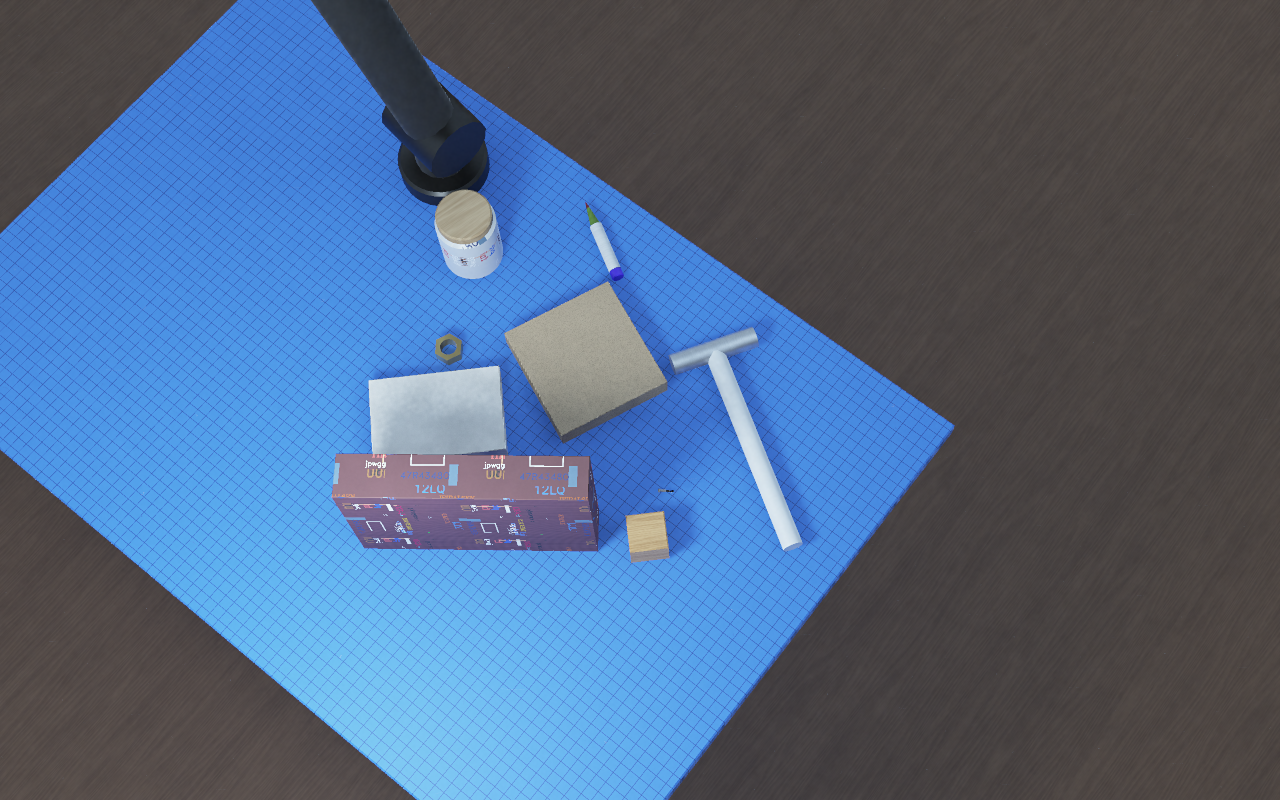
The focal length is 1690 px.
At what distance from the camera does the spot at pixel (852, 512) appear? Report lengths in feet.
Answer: 6.7
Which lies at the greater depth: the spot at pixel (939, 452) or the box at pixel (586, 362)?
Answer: spot at pixel (939, 452)
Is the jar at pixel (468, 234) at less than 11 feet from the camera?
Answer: Yep.
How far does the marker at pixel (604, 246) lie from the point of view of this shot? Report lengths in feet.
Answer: 7.1
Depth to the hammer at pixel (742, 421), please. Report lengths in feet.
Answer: 6.8
